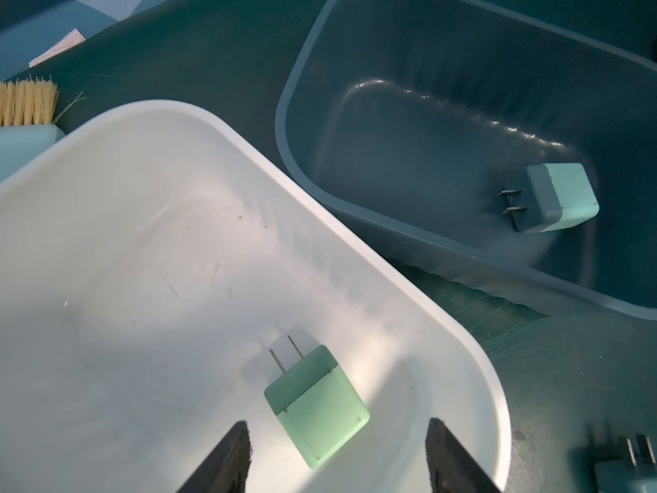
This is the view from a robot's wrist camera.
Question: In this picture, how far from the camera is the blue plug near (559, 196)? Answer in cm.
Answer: 18.1 centimeters.

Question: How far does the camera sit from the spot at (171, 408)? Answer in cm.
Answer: About 15.6 centimeters.

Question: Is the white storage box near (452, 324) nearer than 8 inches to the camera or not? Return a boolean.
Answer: true

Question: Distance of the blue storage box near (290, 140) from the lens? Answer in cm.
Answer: Somewhere near 14.7 centimeters.

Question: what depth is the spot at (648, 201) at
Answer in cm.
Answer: Roughly 17.8 centimeters from the viewpoint.

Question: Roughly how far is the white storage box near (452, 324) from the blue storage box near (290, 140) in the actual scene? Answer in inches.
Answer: It's about 4.5 inches.

